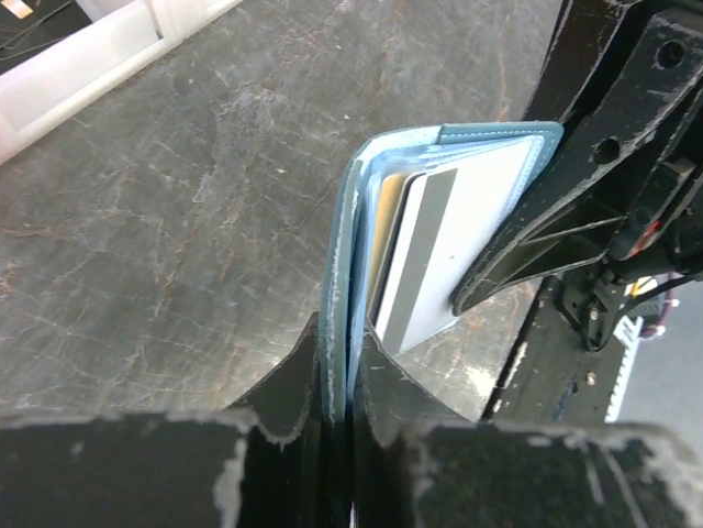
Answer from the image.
Tell me the distance from the camera to the silvery-grey credit card at (x=428, y=259). A rough figure will do. Use a full sentence. -> The camera is separated from the silvery-grey credit card at (x=428, y=259) by 16 cm.
As seen in the photo, which lies farther from the camera: the spot at (x=513, y=182) or the holder at (x=358, y=220)? Use a full sentence. -> Given the spot at (x=513, y=182) and the holder at (x=358, y=220), the farther one from the lens is the spot at (x=513, y=182).
Please tell me the depth of the spot at (x=529, y=26) as seen from the camera. A rough figure will do. Use a full sentence. -> The camera is separated from the spot at (x=529, y=26) by 50 cm.
Say the depth of the spot at (x=344, y=147). A rough figure will do. Use a full sentence. -> Relative to the camera, the spot at (x=344, y=147) sits at a depth of 34 cm.
